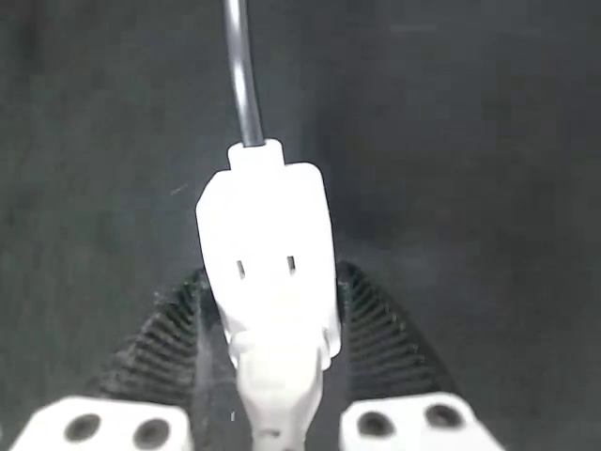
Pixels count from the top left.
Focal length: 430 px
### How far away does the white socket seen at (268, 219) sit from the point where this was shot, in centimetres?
10.6 cm

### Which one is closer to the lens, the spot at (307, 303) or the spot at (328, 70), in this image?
the spot at (307, 303)

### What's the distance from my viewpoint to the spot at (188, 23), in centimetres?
12.5 cm

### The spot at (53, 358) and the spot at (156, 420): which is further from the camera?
the spot at (53, 358)

